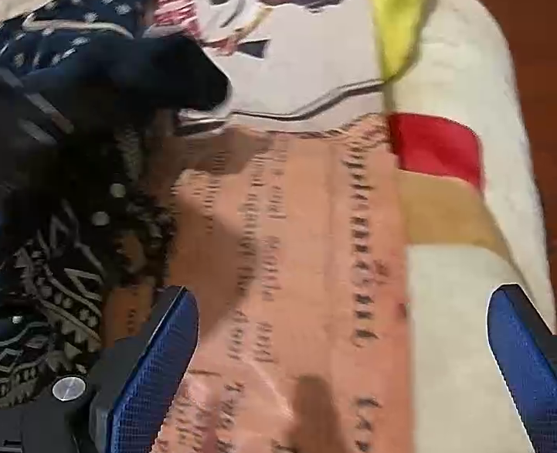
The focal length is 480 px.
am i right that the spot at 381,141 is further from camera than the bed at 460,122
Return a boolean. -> False
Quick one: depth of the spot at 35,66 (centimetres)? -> 31.3
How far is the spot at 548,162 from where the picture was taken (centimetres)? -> 83.7
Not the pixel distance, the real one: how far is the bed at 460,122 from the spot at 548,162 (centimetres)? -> 64.0
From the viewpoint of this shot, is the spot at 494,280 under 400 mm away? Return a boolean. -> True
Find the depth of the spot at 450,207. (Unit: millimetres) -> 228
